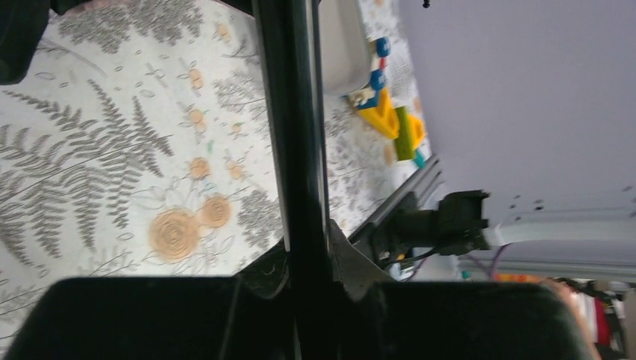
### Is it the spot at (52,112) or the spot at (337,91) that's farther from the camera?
The spot at (337,91) lies farther out.

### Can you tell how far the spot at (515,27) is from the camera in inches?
The camera is 24.4 inches from the spot at (515,27).

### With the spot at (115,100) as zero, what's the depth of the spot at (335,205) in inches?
Around 7.9 inches deeper.

